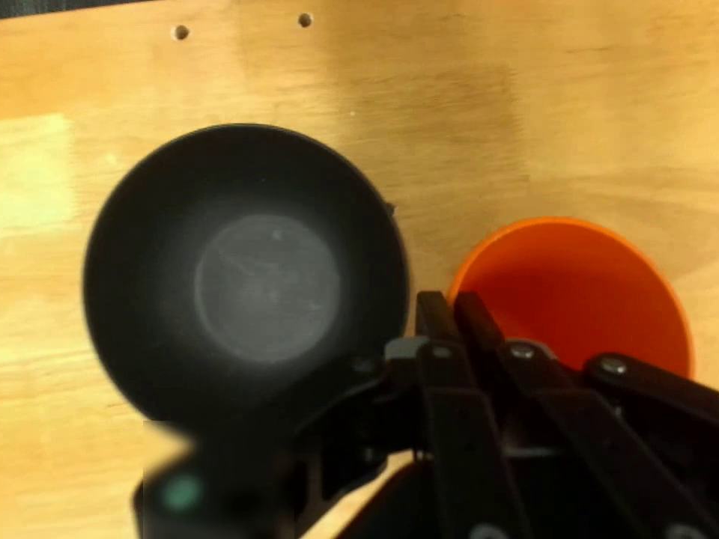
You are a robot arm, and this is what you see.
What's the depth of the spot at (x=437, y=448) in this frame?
3.4 inches
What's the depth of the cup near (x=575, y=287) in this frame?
7.9 inches
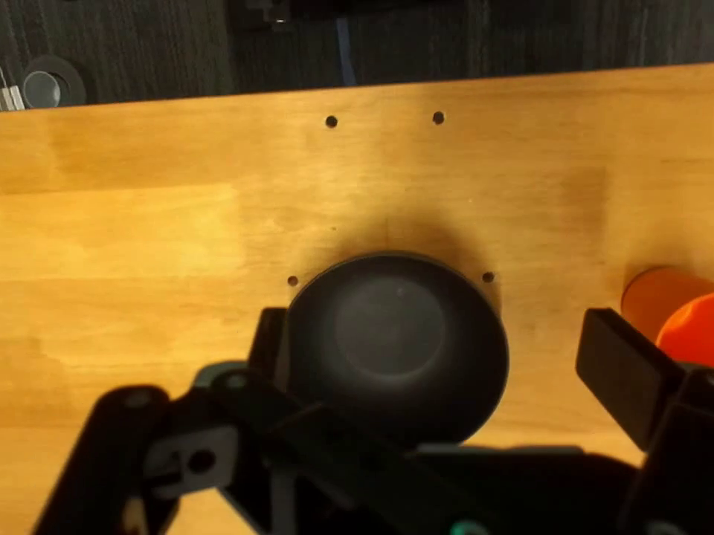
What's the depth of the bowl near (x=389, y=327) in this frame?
18.3 inches
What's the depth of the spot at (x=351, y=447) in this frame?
3.4 inches
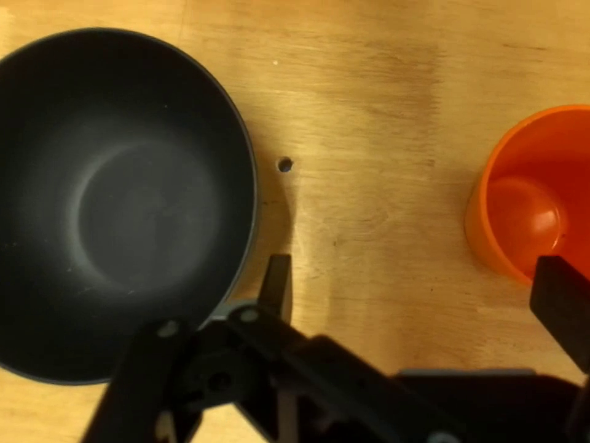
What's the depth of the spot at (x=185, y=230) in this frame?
11.2 inches
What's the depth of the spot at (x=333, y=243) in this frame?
10.7 inches
